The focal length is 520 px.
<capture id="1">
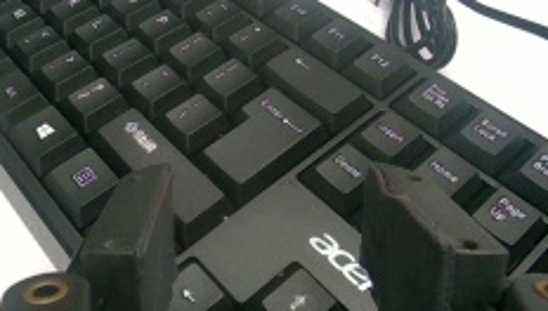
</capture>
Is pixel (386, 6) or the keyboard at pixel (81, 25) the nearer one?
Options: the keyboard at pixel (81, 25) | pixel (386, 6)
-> the keyboard at pixel (81, 25)
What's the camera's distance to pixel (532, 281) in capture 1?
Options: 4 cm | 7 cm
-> 7 cm
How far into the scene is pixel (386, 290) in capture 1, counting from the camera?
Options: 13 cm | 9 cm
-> 9 cm
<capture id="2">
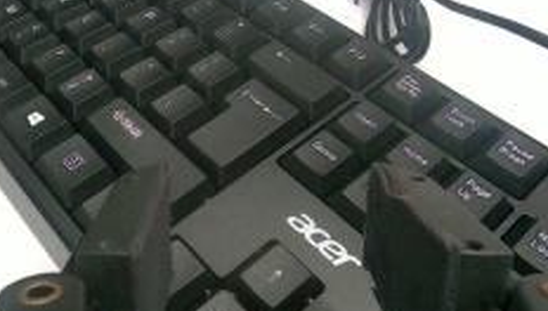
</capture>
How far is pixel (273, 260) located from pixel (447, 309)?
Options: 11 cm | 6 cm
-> 6 cm
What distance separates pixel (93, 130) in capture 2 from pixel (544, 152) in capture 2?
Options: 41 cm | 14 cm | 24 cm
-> 14 cm
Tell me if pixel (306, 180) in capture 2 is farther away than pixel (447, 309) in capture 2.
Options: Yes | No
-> Yes
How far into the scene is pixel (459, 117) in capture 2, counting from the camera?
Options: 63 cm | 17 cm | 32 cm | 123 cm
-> 17 cm
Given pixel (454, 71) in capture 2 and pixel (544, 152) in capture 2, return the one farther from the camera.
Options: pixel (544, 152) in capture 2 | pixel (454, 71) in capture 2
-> pixel (454, 71) in capture 2
